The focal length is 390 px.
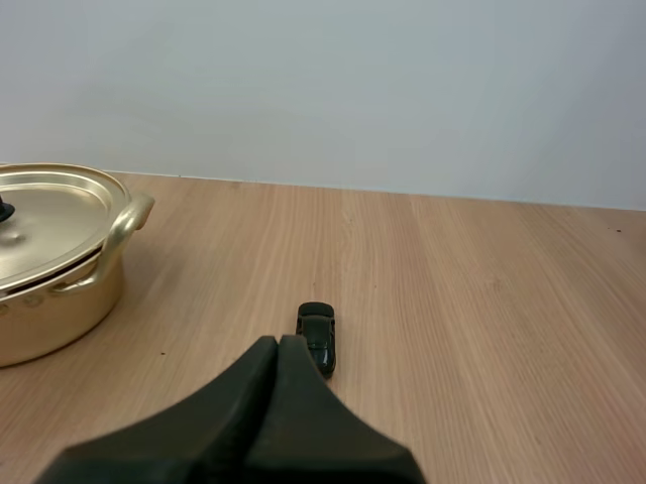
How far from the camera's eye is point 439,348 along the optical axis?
287 mm

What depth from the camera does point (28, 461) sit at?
0.20 meters

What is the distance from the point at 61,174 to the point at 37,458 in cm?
21.1

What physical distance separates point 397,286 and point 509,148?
0.785 ft

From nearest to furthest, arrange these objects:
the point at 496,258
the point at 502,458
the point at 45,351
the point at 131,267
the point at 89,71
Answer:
the point at 502,458, the point at 45,351, the point at 131,267, the point at 496,258, the point at 89,71

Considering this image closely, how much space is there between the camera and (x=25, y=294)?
0.21 meters

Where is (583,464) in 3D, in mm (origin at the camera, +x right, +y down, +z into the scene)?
(149, 126, 223)

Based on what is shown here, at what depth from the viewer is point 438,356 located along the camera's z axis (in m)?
0.28

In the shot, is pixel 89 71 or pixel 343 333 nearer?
pixel 343 333

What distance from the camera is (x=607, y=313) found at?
1.089 ft

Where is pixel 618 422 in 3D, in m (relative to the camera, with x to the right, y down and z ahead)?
(0.186, 0.113, 0.247)

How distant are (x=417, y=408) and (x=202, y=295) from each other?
0.600 ft

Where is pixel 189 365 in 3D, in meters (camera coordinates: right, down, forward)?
(-0.091, 0.080, 0.260)

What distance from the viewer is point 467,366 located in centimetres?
27.5

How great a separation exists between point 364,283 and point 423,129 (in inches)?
8.23

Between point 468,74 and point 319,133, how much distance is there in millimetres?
171

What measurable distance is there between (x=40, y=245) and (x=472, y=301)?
319 millimetres

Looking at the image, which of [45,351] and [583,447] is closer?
[583,447]

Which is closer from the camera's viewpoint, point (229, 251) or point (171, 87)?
point (229, 251)

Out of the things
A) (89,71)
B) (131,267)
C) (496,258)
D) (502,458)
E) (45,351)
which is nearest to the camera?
(502,458)

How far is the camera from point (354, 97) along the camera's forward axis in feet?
1.39

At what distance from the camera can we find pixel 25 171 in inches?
12.34

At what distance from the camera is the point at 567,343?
30.0cm
